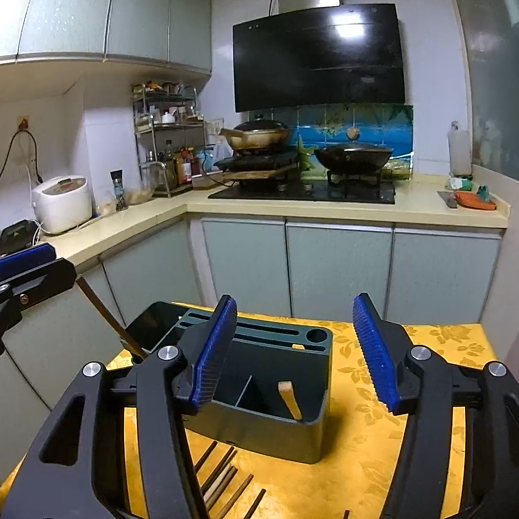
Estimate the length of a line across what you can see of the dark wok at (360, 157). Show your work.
True size ≈ 27.6 cm
Opposite edges: (318, 160), (390, 156)
Apparent size = sqrt((390 - 318)^2 + (160 - 156)^2) = 72 px
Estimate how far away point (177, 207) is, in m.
0.987
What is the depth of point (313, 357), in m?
0.211
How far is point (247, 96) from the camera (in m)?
1.228
